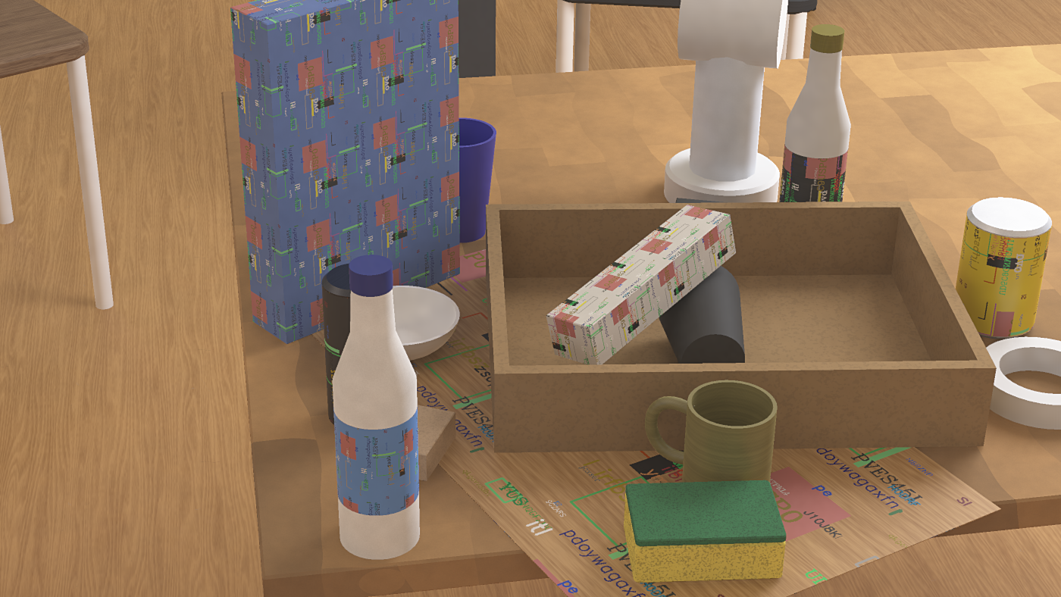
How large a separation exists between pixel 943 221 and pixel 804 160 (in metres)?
0.22

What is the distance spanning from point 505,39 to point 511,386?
8.601 ft

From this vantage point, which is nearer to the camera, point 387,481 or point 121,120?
point 387,481

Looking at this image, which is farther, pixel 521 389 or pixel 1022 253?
pixel 1022 253

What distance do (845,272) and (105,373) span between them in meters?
1.39

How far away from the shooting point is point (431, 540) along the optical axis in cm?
133.3

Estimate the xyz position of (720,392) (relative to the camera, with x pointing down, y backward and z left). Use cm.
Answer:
(7.3, -138.2, -14.8)

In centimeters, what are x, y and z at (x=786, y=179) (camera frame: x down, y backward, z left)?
(-11.3, -169.5, -24.4)

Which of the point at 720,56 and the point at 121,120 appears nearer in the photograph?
the point at 720,56

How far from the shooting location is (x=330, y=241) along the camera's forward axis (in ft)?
5.13

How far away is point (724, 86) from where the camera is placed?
69.02 inches

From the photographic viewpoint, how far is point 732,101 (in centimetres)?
176.1

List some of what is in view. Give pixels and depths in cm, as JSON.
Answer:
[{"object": "box", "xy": [641, 285], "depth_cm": 146.1}, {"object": "can", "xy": [1003, 265], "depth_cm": 156.4}]

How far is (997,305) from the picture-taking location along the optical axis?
1.58 metres

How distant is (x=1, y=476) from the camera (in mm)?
2464

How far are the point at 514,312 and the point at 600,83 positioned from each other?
565 mm

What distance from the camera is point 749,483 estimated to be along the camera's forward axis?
1.33m

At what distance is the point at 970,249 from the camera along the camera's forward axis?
158.1cm
